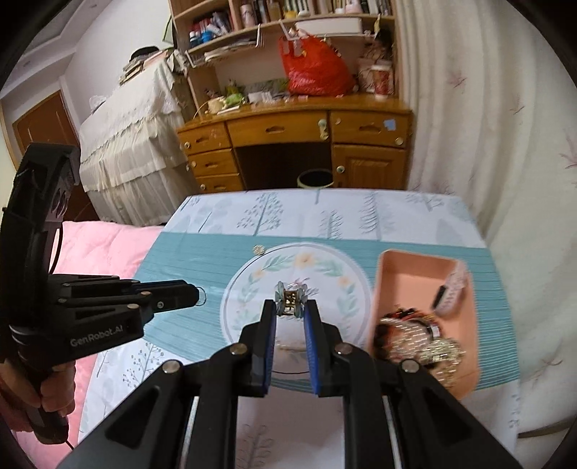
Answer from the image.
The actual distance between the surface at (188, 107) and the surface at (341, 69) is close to 37.0 inches.
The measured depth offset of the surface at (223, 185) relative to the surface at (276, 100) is 10.9 inches.
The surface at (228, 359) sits 2.8 inches from the camera.
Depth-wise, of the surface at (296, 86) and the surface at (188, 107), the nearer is the surface at (296, 86).
